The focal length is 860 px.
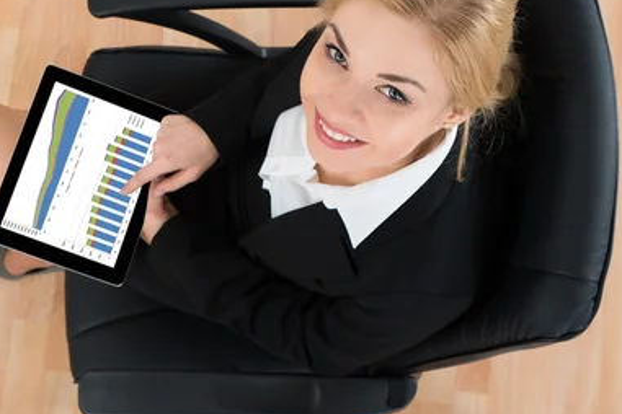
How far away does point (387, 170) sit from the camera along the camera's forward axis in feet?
3.87

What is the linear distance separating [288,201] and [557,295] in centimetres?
42

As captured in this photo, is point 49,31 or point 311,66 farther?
point 49,31

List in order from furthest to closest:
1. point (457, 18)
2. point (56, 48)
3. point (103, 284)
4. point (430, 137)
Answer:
point (56, 48) → point (103, 284) → point (430, 137) → point (457, 18)

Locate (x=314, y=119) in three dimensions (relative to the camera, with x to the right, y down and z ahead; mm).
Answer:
(4, -112, 1106)

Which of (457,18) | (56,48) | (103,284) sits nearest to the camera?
(457,18)

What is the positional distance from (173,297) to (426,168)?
0.48 meters

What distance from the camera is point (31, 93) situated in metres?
1.97

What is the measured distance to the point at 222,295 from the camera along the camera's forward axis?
1.28m

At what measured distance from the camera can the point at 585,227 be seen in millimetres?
1009

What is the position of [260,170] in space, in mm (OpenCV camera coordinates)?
(-77, -56, 1307)

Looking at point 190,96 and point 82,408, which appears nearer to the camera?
point 82,408

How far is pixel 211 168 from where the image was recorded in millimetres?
1418

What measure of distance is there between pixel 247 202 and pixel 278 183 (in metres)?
0.08

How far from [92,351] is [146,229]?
0.22 meters

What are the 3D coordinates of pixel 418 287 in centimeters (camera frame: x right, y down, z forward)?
(14, 10, 113)

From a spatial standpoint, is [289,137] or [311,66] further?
[289,137]

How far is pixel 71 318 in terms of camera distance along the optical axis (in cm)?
138

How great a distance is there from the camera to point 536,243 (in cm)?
103

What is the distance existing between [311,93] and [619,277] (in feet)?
4.10

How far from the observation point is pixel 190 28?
1.39 metres

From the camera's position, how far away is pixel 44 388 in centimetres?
187

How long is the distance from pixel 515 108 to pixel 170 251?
54 cm
